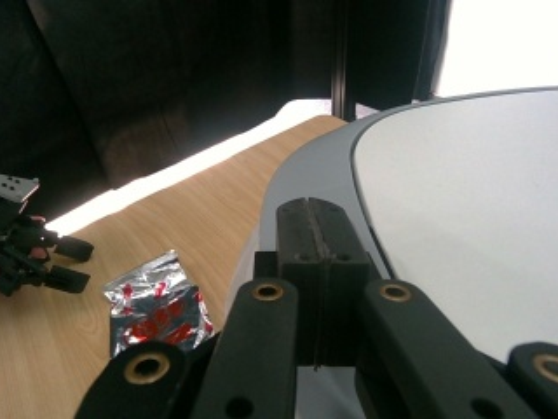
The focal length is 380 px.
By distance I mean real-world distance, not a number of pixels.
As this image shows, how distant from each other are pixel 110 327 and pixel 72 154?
980mm

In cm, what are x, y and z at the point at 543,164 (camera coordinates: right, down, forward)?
(9.7, -1.6, 13.9)

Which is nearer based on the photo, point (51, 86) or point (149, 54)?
point (51, 86)

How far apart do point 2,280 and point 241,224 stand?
263 mm

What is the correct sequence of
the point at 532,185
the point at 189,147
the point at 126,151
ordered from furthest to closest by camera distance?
1. the point at 189,147
2. the point at 126,151
3. the point at 532,185

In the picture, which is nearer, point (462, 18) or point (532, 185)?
point (532, 185)

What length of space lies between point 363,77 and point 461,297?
1618 mm

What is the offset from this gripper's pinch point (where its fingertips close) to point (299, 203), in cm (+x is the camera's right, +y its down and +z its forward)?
(-0.2, -0.8, 0.2)

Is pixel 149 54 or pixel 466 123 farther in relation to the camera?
pixel 149 54

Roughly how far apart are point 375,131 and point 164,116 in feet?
4.196

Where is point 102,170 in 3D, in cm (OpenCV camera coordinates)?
(-60.4, -13.4, 128.2)

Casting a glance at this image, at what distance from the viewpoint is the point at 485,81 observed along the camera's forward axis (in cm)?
167.2

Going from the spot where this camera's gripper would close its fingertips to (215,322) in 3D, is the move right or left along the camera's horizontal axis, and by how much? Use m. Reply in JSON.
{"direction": "left", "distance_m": 0.073}

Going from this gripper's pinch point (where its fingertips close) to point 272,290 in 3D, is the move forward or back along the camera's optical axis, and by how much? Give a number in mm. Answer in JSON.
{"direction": "back", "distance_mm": 40}

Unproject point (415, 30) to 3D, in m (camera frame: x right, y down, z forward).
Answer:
(0.505, -0.661, 1.398)

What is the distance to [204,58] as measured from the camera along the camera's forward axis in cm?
131.8

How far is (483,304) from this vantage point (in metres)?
0.099

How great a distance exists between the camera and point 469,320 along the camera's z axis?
9.3 cm

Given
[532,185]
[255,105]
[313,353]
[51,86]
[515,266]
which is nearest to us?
[313,353]

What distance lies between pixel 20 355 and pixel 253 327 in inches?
16.83

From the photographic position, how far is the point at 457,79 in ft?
5.765

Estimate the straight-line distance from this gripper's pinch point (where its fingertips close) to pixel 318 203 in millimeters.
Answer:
9

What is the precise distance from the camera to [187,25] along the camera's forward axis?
1216 mm

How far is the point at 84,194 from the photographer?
4.234 feet

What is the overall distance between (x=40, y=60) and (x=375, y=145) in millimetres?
1157

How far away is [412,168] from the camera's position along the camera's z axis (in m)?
0.145

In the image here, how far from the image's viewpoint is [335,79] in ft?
5.321
